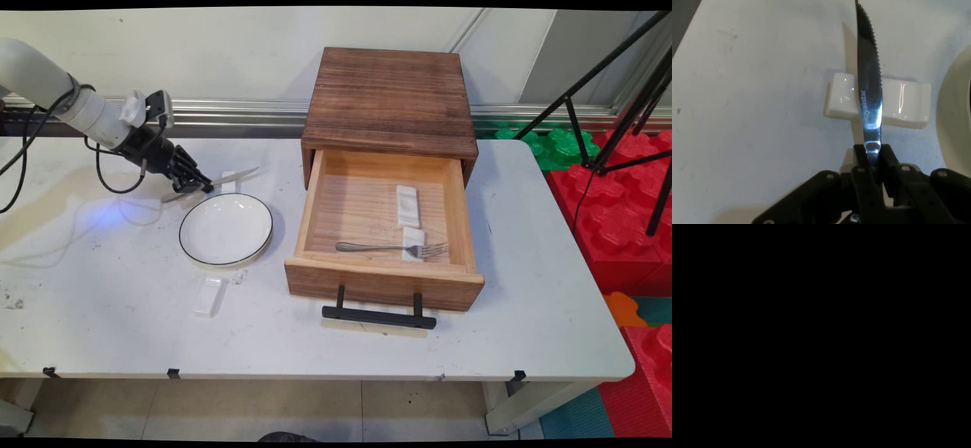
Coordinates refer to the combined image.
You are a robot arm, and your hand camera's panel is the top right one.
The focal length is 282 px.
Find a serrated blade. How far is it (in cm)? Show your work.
Location: (868, 89)
Opposite edges: (858, 87), (881, 85)
Span in the image = sqrt((881 - 858)^2 + (87 - 85)^2) = 23 px
Real span ≈ 1.5 cm
Depth = focal length * real span / span in the image = 282 * 1.5 / 23 = 18.4 cm
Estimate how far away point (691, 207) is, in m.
0.21
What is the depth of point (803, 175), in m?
0.21
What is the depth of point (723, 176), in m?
0.21
